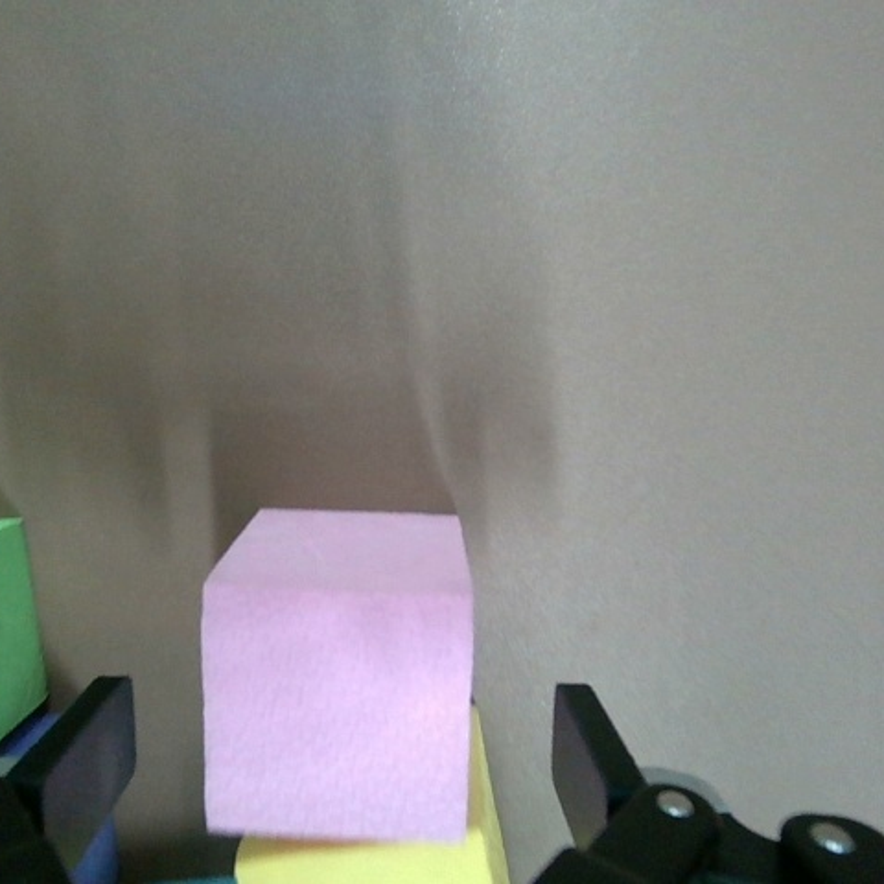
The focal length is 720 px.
Query: Measure the width of the pink block @ (337, 612) from the image. (in cm)
Result: 5.7 cm
Query: What would the pink block @ (337, 612) measure tip to tip, in cm?
Result: 8.3 cm
